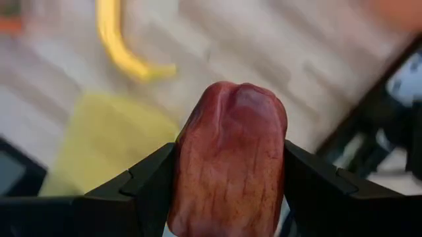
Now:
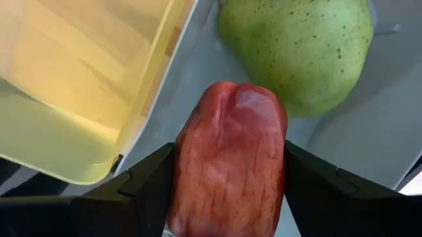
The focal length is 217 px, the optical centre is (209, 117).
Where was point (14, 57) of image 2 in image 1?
[83, 178]
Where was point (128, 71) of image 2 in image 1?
hidden
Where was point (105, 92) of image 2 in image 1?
hidden
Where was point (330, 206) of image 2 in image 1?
on the gripper
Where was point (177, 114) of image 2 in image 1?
hidden
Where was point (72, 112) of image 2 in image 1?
hidden
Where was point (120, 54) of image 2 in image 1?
hidden
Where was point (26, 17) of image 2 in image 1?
[92, 160]
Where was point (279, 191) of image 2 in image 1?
on the gripper
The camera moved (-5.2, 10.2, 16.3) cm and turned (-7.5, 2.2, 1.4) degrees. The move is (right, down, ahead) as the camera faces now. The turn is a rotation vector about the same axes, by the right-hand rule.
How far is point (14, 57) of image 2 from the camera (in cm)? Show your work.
Same point in image 1: (83, 178)
Lens distortion: small
Without the rotation = (83, 178) rotated by (7.5, -2.2, -1.4) degrees = (77, 152)
Shift in y = 152 − 57 = 95 px
Pixels from centre = 152 − 117 = 35 px
Depth = (focal length × move down − pixels from centre × move ahead) / shift = (217 × 10.2 − 35 × 16.3) / 95 = (2213.4 − 570.5) / 95 = 1642.9 / 95 = 17.3 cm
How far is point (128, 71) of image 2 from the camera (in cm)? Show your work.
Same point in image 1: hidden, so can't triangulate
Estimated depth ≈ 17.3 cm
